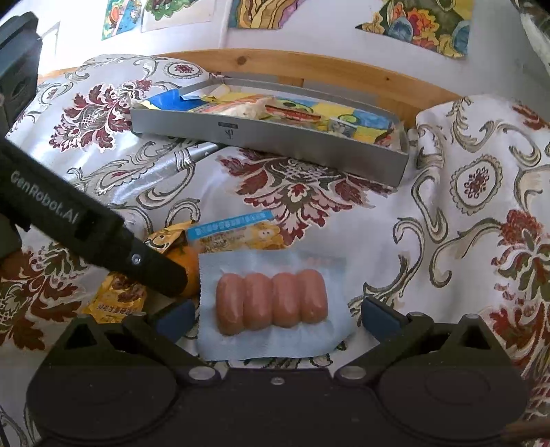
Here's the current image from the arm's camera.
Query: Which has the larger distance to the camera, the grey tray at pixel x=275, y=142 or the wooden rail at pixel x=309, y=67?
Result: Of the grey tray at pixel x=275, y=142 and the wooden rail at pixel x=309, y=67, the one with the larger depth is the wooden rail.
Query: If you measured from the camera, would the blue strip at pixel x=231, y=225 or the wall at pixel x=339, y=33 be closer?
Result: In this photo, of the blue strip at pixel x=231, y=225 and the wall at pixel x=339, y=33, the one closer to the camera is the blue strip.
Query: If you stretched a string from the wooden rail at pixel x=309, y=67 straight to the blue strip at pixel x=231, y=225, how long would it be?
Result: Straight-line distance, the wooden rail at pixel x=309, y=67 to the blue strip at pixel x=231, y=225: 15.3 in.
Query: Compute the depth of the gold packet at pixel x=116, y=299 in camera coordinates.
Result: The distance between the lens and the gold packet at pixel x=116, y=299 is 5.7 in.
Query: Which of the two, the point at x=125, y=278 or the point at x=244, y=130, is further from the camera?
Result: Of the point at x=125, y=278 and the point at x=244, y=130, the more remote from the camera is the point at x=244, y=130.
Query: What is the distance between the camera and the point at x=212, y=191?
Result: The scene depth at the point at x=212, y=191 is 8.8 in.
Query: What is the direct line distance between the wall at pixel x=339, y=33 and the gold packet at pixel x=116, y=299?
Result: The 3D distance between the wall at pixel x=339, y=33 and the gold packet at pixel x=116, y=299 comes to 22.6 in.
